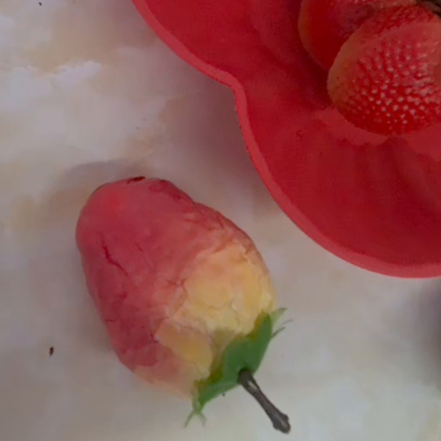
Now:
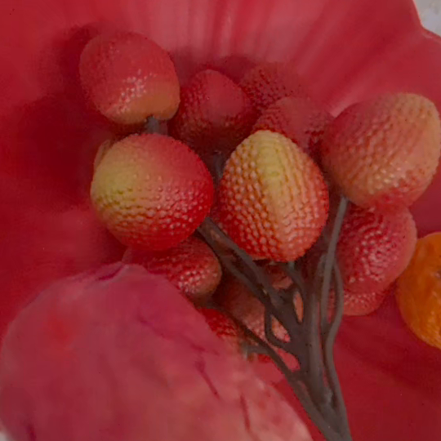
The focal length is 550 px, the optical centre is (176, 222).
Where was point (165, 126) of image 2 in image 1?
out of view
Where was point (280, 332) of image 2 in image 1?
out of view
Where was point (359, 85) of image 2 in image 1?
out of view
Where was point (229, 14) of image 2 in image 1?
out of view
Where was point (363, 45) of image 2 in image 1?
out of view
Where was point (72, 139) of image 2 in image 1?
out of view
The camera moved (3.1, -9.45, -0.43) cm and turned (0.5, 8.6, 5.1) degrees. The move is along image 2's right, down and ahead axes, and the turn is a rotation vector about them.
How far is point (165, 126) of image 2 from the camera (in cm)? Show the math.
Same point in image 1: out of view, so can't triangulate
Depth ≈ 21.3 cm
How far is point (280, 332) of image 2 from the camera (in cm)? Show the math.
Same point in image 1: out of view, so can't triangulate
Depth ≈ 19.2 cm
